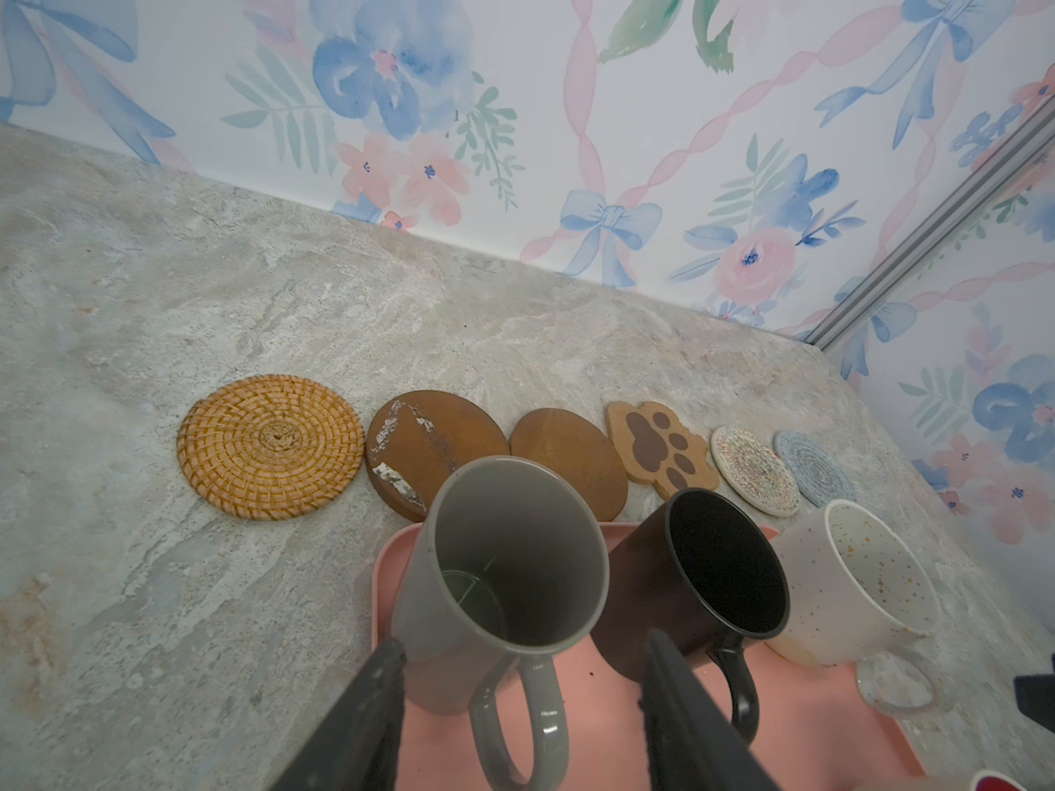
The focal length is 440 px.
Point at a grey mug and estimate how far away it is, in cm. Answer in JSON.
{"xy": [506, 578], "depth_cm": 26.4}
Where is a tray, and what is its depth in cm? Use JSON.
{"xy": [827, 745], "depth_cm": 31.0}
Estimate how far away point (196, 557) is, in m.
0.238
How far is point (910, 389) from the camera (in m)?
0.705
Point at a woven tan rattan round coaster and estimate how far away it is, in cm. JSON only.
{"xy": [273, 435], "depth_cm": 29.1}
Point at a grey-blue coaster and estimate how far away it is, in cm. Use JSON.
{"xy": [823, 482], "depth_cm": 51.2}
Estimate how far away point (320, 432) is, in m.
0.305
